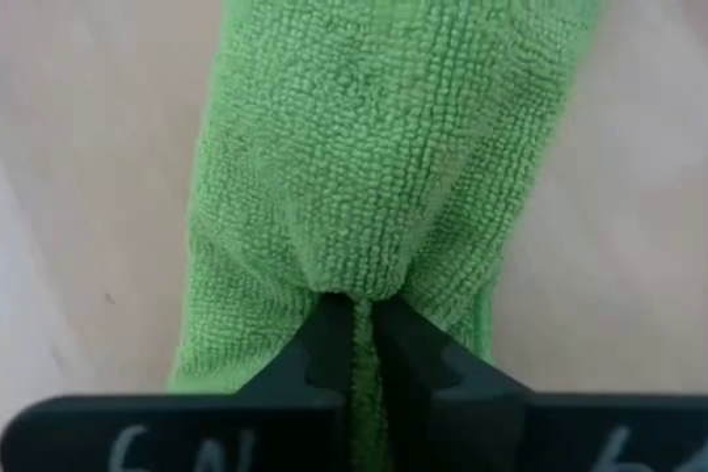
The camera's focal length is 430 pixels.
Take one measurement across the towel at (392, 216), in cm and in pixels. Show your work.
True size ≈ 8.0 cm
Edge pixels: (195, 176), (506, 240)
Size in the image = √((506 − 195)² + (240 − 176)²) = 318 px
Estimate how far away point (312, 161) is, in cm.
9.8
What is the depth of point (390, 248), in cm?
9.7
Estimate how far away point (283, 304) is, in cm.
11.0
